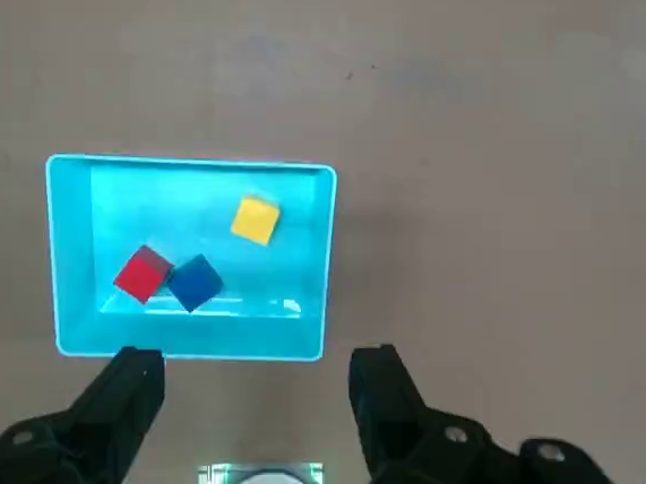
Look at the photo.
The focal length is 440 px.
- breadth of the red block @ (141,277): 4.9 cm
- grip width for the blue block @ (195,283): 6.1 cm
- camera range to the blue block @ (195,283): 56.8 cm
